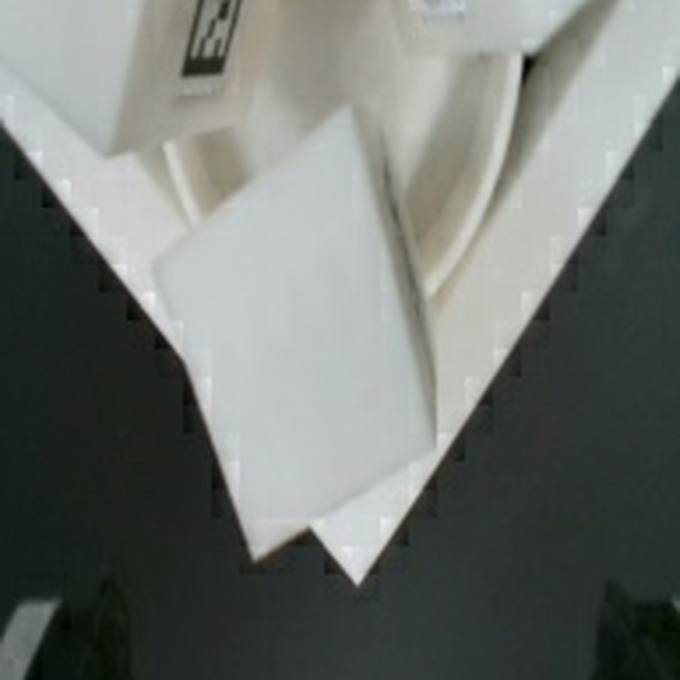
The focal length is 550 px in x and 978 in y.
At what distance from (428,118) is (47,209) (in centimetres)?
12.9

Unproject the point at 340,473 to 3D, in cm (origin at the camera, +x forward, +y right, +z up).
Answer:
(9.5, 0.0, -1.3)

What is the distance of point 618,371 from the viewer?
202 mm

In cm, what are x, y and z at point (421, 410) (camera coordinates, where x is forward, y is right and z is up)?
(9.3, 1.3, -0.7)

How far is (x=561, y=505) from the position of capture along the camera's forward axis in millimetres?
214

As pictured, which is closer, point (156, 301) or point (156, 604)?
point (156, 301)

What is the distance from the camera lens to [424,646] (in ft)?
0.753

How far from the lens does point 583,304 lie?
19.6cm

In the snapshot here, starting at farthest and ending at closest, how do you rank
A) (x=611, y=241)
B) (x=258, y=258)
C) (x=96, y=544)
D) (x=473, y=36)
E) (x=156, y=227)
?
(x=96, y=544) → (x=611, y=241) → (x=156, y=227) → (x=473, y=36) → (x=258, y=258)

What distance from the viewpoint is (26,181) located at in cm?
18.8

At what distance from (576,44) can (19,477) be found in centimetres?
21.1

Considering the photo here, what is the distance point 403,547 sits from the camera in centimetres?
21.9

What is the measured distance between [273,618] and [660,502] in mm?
152

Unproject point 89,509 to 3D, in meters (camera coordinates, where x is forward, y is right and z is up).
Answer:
(0.216, -0.097, -0.037)

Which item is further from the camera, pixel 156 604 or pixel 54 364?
pixel 156 604

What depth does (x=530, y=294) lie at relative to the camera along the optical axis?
165mm

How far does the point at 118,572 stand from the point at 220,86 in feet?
0.458

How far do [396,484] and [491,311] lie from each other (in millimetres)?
43

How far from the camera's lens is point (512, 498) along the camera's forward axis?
214 mm

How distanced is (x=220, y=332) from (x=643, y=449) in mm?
178

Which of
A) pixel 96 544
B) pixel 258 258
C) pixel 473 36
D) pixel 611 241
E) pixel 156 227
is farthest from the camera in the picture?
pixel 96 544

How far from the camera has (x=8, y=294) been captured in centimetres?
19.6

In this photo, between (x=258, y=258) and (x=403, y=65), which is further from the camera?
(x=403, y=65)
